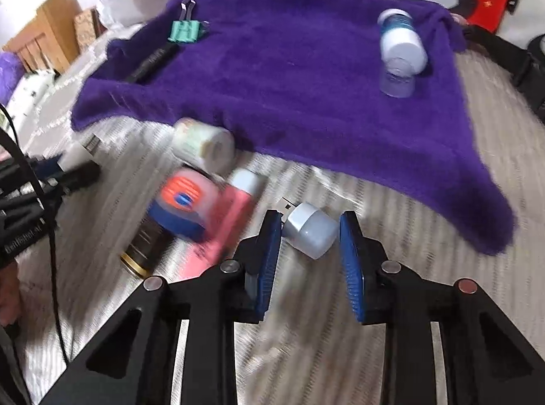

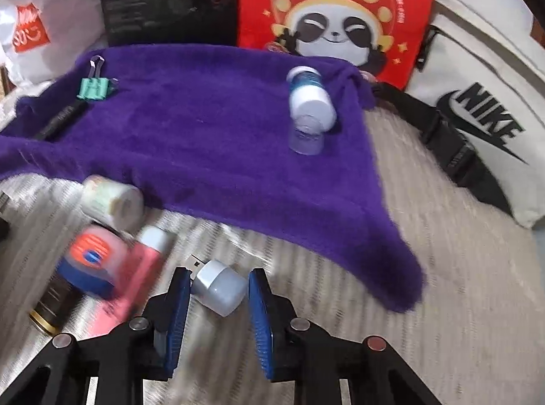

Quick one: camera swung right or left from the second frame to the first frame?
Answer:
Left
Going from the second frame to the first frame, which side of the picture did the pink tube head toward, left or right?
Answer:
Right
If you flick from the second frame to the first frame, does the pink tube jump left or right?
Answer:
Right
